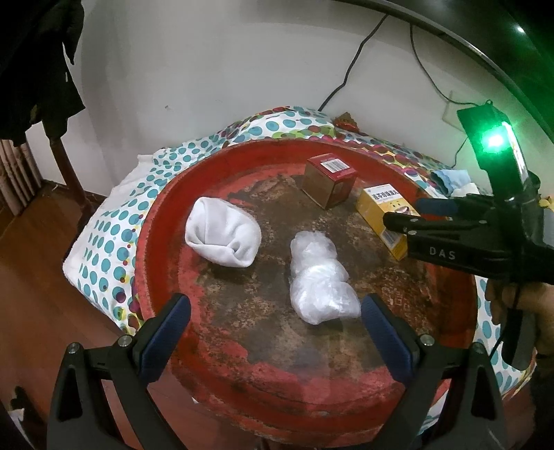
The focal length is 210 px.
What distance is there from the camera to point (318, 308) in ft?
0.41

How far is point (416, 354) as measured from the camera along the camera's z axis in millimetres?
57

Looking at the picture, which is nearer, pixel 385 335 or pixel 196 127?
pixel 385 335

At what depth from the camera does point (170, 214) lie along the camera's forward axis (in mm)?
184

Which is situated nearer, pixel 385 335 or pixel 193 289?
pixel 385 335

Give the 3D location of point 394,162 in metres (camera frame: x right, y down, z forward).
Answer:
(0.233, -0.143, 0.354)

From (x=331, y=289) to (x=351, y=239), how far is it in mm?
99

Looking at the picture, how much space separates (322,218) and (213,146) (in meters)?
0.43

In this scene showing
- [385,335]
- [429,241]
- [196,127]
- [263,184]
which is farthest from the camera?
[196,127]

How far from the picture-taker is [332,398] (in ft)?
0.38

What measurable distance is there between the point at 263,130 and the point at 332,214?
20.9 centimetres

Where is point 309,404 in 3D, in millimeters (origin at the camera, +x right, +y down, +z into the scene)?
(23, 116, 111)

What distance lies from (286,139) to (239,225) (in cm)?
17.3

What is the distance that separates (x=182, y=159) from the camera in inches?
20.55

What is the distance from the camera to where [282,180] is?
0.27m

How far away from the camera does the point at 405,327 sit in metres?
0.07

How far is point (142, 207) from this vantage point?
34.8 centimetres

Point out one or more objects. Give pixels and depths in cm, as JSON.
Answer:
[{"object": "rolled white sock", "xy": [223, 235], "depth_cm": 15.2}, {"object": "crumpled plastic bag", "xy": [320, 280], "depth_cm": 13.7}]
